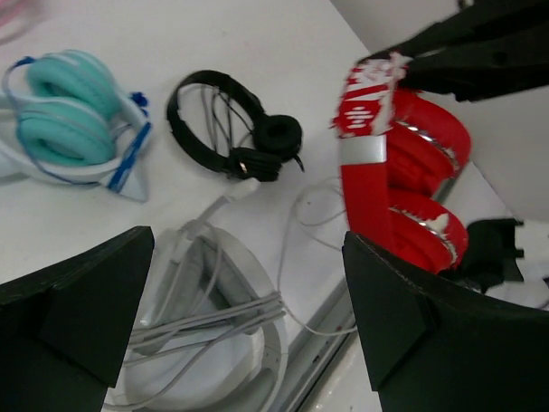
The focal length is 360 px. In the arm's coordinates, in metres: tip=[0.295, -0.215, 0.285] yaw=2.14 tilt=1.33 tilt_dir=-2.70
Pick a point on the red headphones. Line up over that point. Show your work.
Red headphones: at (404, 177)
Going straight down, the gripper lands at: (157, 295)
Error right in the picture ≈ 0.119 m
Error up in the picture ≈ 0.062 m
Picture right, in the arm's axes = (cos(yaw), sin(yaw)) = (cos(2.14), sin(2.14)) = (-0.539, 0.842)
Picture up, in the arm's axes = (-sin(yaw), cos(yaw)) = (-0.842, -0.539)
Move = error right · picture right + error up · picture up = 0.119 · (-0.539, 0.842) + 0.062 · (-0.842, -0.539) = (-0.116, 0.067) m
Goal = tip + move = (0.295, -0.215) + (-0.116, 0.067) = (0.179, -0.148) m
Distance to move = √((-0.116)² + 0.067²) = 0.134 m
Lined up to begin with (within 0.02 m)? 0.134 ≥ 0.02, so no
